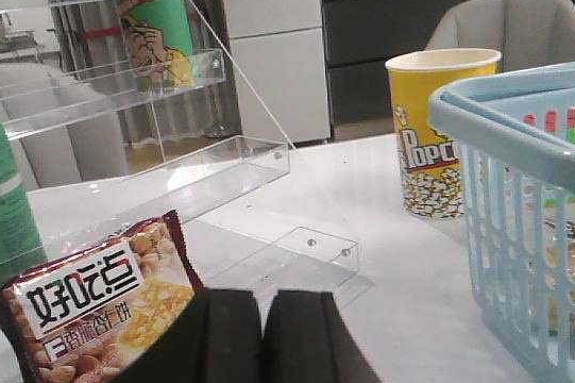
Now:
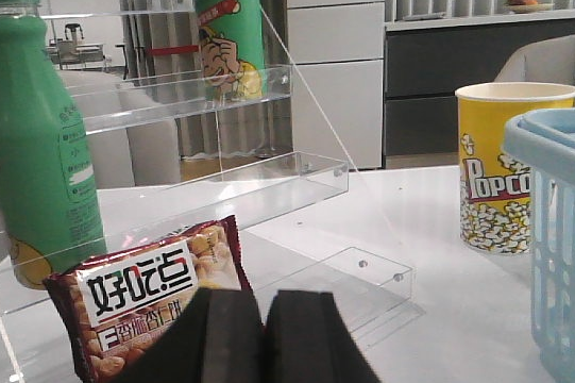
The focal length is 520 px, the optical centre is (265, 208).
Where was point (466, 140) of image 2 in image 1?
[399, 112]
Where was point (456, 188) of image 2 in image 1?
[395, 159]
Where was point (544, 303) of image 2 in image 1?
[480, 266]
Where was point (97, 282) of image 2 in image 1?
[37, 293]
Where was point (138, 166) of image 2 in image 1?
[82, 160]
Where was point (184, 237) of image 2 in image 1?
[125, 238]
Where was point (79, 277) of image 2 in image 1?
[17, 290]
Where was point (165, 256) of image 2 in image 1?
[106, 260]
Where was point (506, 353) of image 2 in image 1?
[450, 315]
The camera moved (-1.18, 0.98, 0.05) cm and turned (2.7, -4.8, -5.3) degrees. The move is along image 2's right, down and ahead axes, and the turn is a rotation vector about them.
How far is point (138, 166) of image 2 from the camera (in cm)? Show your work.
In image 1: (82, 160)
Lens distortion: small
Without the rotation = (82, 160) rotated by (-2.7, 4.8, 5.3) degrees = (134, 171)
Parallax in y = 171 - 166 = 5 px, too small to triangulate
Depth ≈ 157.1 cm
